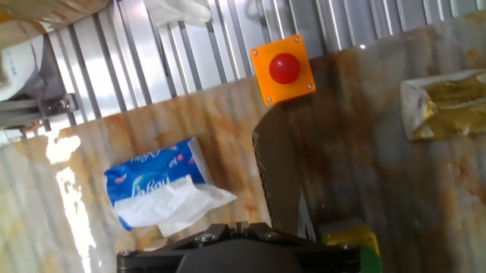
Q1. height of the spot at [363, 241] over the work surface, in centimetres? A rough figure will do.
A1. 7 cm.

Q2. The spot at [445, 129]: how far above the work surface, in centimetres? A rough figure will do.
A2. 3 cm.

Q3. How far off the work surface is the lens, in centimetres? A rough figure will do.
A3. 53 cm.

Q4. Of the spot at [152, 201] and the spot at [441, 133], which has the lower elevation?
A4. The spot at [441, 133].

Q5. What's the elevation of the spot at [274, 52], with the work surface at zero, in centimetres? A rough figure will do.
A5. 7 cm.

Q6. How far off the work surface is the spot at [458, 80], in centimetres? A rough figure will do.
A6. 3 cm.

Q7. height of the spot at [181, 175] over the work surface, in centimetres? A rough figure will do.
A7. 5 cm.

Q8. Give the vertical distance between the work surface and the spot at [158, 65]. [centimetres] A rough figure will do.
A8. 0 cm.

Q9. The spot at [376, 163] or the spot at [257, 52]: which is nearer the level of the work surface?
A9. The spot at [376, 163].

